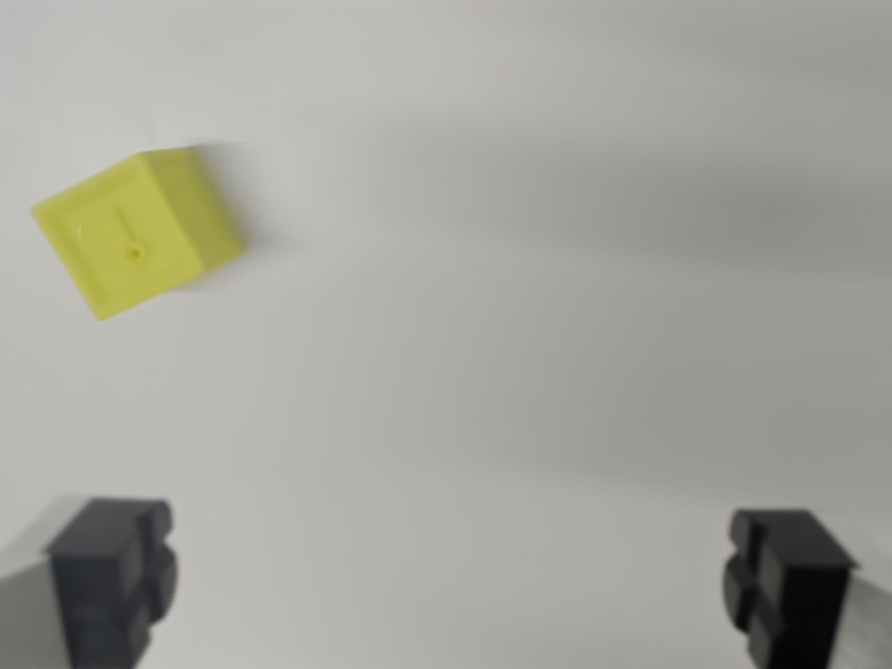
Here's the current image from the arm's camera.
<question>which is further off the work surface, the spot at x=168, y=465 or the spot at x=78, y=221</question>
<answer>It's the spot at x=78, y=221.</answer>
